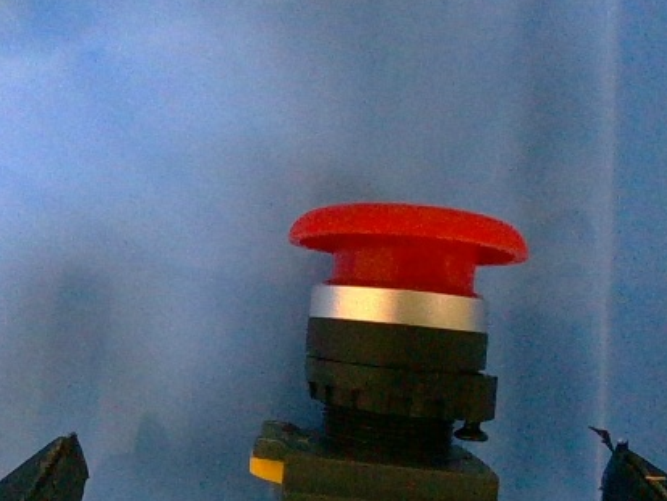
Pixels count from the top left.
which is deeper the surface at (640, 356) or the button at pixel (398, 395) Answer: That would be the surface at (640, 356).
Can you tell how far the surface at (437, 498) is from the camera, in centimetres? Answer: Roughly 8.8 centimetres from the viewpoint.
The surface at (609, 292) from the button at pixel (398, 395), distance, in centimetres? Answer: Somewhere around 5.9 centimetres.
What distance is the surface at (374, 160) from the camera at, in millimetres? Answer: Estimated at 134 millimetres.
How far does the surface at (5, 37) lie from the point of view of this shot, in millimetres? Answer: I'd say 136 millimetres.
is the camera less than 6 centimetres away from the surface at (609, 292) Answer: no
